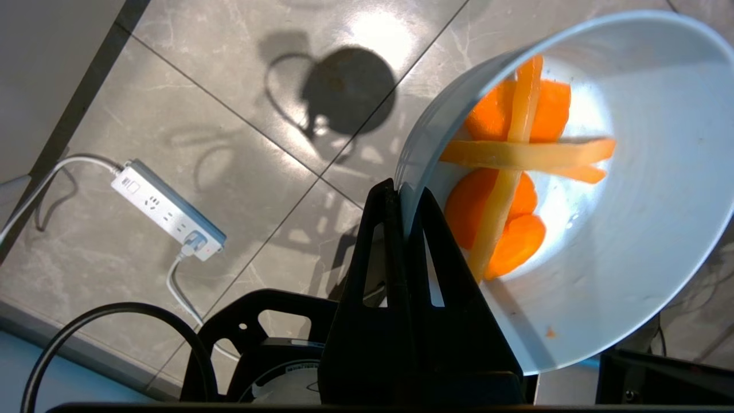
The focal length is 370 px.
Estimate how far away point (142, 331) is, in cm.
79.9
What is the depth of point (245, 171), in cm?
66.4
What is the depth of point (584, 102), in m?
0.162
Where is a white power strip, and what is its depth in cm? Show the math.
Location: (139, 184)
Endpoints: (122, 170), (216, 251)
Apparent size = sqrt((216 - 122)^2 + (251 - 170)^2) = 124 px
Actual size: about 20.7 cm
Distance from the camera = focal length * actual size / apparent size = 370 * 20.7 / 124 = 61.8 cm
